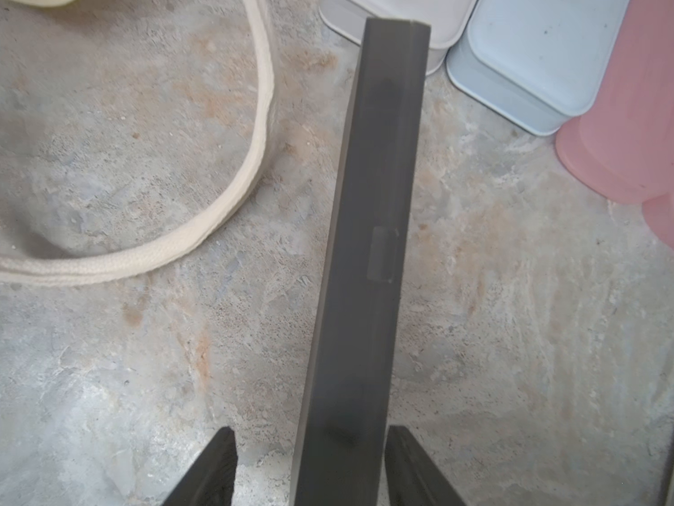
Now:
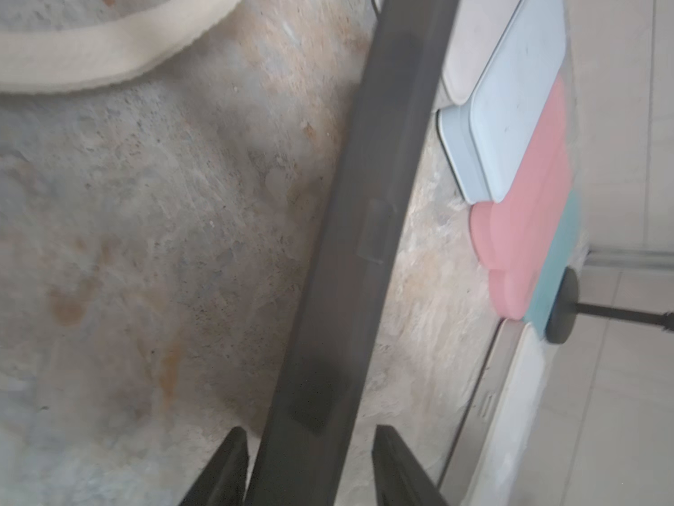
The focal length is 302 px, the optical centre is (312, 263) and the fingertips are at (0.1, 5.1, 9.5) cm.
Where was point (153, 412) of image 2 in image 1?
[195, 389]
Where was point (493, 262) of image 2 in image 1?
[635, 192]
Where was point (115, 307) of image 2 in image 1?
[160, 312]
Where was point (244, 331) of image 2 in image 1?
[260, 322]
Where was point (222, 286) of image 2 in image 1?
[233, 288]
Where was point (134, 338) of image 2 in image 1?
[174, 333]
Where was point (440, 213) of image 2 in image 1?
[495, 163]
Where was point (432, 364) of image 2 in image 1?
[554, 348]
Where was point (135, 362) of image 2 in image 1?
[177, 350]
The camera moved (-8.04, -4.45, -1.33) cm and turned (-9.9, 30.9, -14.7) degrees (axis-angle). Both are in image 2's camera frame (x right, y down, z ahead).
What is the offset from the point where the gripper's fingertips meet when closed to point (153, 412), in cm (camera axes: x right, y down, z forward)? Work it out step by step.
Same point in image 1: (195, 389)
Lens distortion: small
Corrected for the turn = (195, 389) rotated by (9.9, -30.9, 14.7) degrees = (-98, 304)
Shift in x = -98 - 153 = -251 px
Pixels from centre = -98 - 312 = -410 px
Depth = (focal length * move right - pixels from centre * move ahead) / shift = (302 * (-8.04) - (-410) * (-1.33)) / (-251) = (-2428.08 - 545.3) / (-251) = -2973.38 / (-251) = 11.8 cm
Right of the camera ~ -6.1 cm
Down from the camera ~ 5.4 cm
Offset = (right, down, depth) - fingertips = (-6.1, 5.4, 11.8) - (0.1, 5.1, 9.5) = (-6.2, 0.3, 2.3) cm
Would closing now pinch that exact spot? no
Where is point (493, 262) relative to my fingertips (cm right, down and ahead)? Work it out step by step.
Same point in image 1: (635, 192)
Lens distortion: small
Corrected for the turn = (635, 192) rotated by (9.9, -30.9, 14.7) degrees = (414, 210)
Shift in x = 414 - 493 = -79 px
Pixels from centre = 414 - 312 = 102 px
Depth = (focal length * move right - pixels from centre * move ahead) / shift = (302 * (-8.04) - 102 * (-1.33)) / (-79) = (-2428.08 - (-135.66)) / (-79) = -2292.42 / (-79) = 29.0 cm
Right of the camera = (x - centre x) * depth / focal length = (493 - 312) * 29.0 / 302 = 17.4 cm
Down from the camera = (y - centre y) * depth / focal length = (262 - 263) * 29.0 / 302 = -0.1 cm
Offset = (right, down, depth) - fingertips = (17.4, -0.1, 29.0) - (0.1, 5.1, 9.5) = (17.3, -5.2, 19.5) cm
Would closing now pinch that exact spot? no
